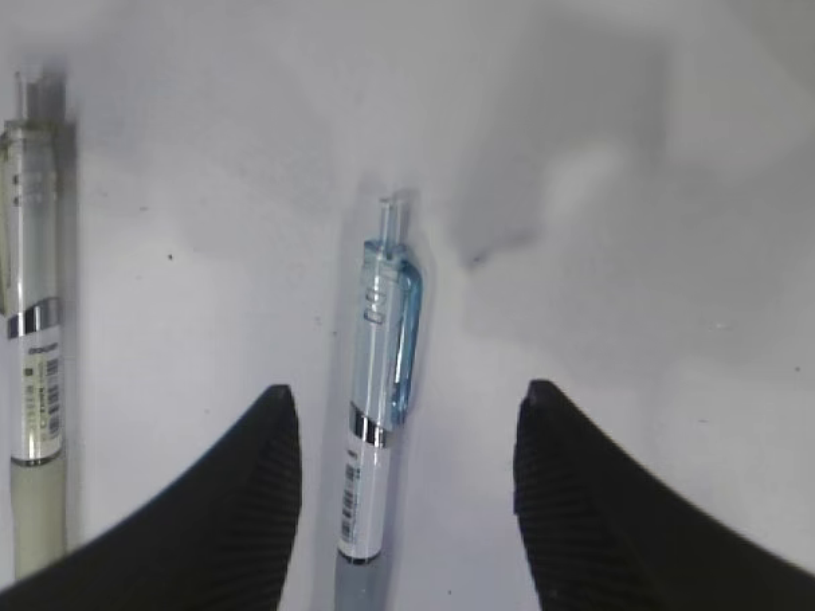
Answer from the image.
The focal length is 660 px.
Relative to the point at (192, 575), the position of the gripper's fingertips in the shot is higher.
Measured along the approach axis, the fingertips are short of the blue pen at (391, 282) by 0.04 m.
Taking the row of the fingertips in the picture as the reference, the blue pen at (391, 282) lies above it.
